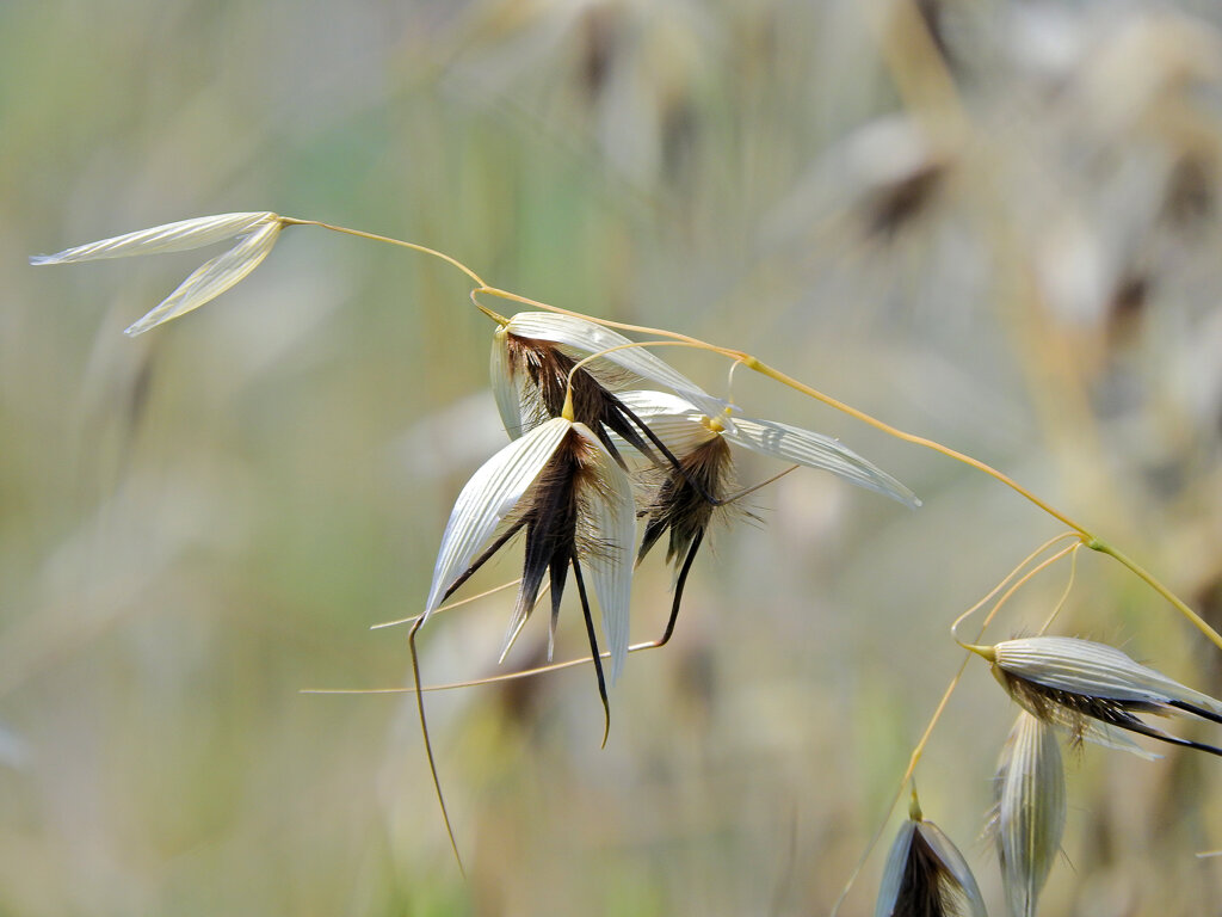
How far does the camera sit from the paired husk at <181, 241>, in centimeters? Answer in JSON.

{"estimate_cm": 11.5}

The paired husk at <181, 241> is how far from the slender stalk at <388, 241>, in centimeters? Answer in JSON.

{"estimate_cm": 2.1}

What's the depth of the silvery white husk at <760, 441> in this frame, in centimeters? Answer in JSON.

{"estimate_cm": 11.5}

Not the pixel distance, the real one: how far is the drooping stem at <808, 393> from the silvery white husk at <760, 441>, in centimeters? Answer in JSON.

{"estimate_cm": 0.7}

